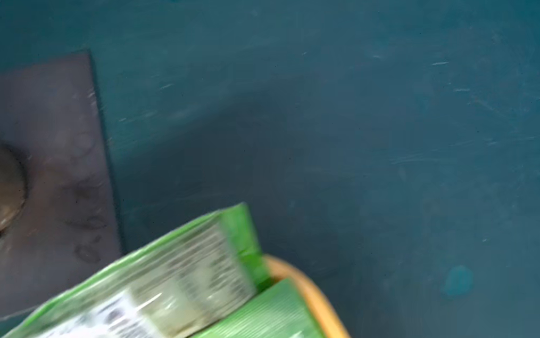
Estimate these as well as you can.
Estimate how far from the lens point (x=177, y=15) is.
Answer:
26.6 cm
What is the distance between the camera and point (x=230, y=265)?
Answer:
14.7 cm
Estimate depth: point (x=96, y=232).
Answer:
23.2 cm
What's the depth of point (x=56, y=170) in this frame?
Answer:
24.4 cm
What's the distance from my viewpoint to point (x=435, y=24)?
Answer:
24.7 cm
